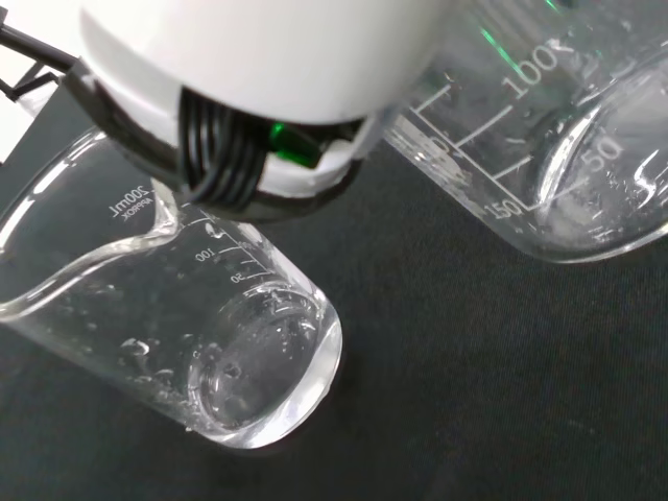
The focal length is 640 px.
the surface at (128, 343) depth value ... 17 centimetres
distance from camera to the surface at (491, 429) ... 18 centimetres
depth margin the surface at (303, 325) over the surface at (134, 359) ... 3 centimetres
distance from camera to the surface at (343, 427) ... 20 centimetres
